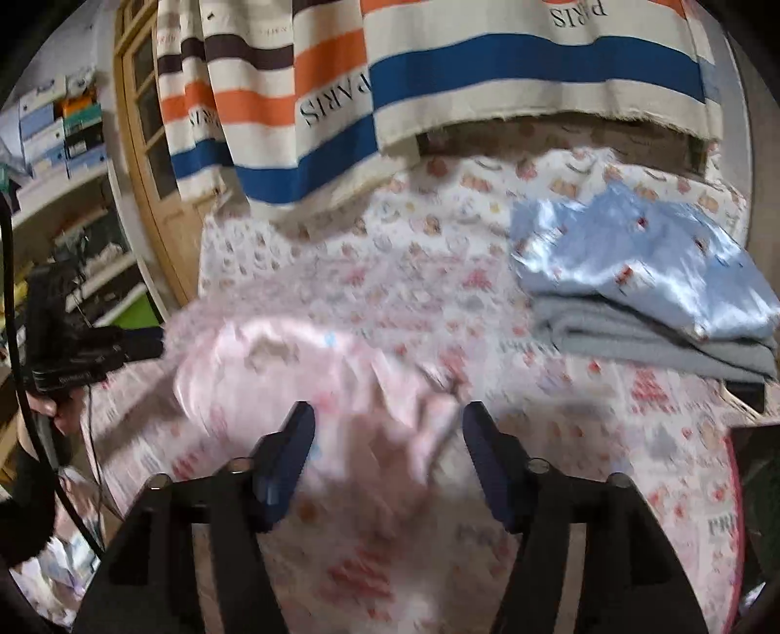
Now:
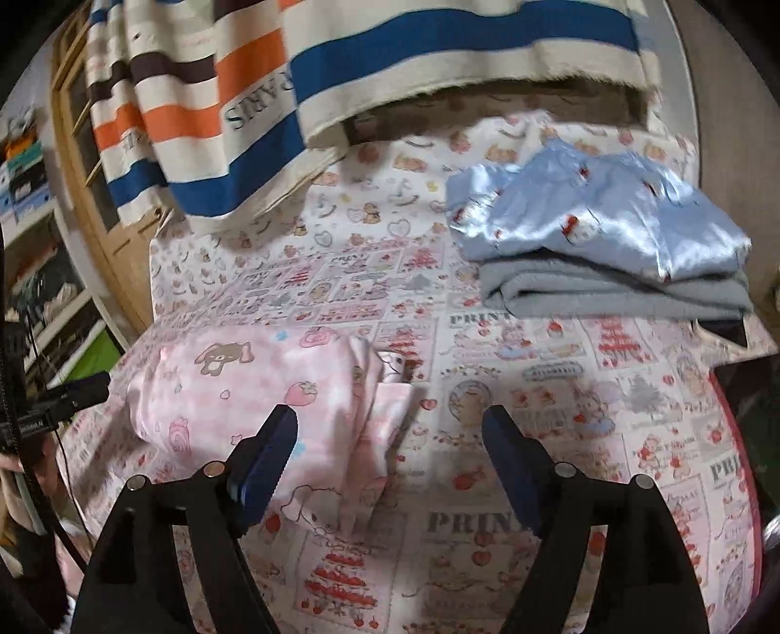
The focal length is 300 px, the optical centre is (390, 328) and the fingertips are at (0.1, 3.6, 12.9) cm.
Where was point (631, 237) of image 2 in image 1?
[677, 294]
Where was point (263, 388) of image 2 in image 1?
[311, 380]
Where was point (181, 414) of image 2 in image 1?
[225, 395]
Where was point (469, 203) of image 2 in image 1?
[532, 236]
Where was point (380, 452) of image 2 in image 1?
[421, 461]
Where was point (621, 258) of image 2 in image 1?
[665, 312]
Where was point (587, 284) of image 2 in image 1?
[630, 332]
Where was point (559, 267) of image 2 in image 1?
[608, 312]
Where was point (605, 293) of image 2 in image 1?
[645, 343]
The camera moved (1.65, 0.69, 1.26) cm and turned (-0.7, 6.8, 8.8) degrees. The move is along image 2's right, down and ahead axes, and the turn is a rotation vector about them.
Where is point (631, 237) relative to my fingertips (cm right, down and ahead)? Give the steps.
Same point in image 1: (677, 294)
Lens distortion: too large to triangulate
Depth by eye ~ 15.2 cm
Right of the camera ~ 16.8 cm
Down from the camera ~ -6.4 cm
From the fingertips = (right, down, depth) - fingertips = (16.8, -6.4, 15.2) - (0.1, 3.6, 12.9) = (16.7, -10.0, 2.3) cm
Between the fingers? no
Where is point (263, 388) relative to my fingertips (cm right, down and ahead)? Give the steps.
Same point in image 1: (311, 380)
Lens distortion: too large to triangulate
Depth by eye ~ 17.0 cm
Right of the camera ~ -7.8 cm
Down from the camera ~ 3.6 cm
From the fingertips = (right, down, depth) - fingertips = (-7.8, 3.6, 17.0) - (0.1, 3.6, 12.9) = (-7.9, 0.0, 4.1) cm
Between the fingers? no
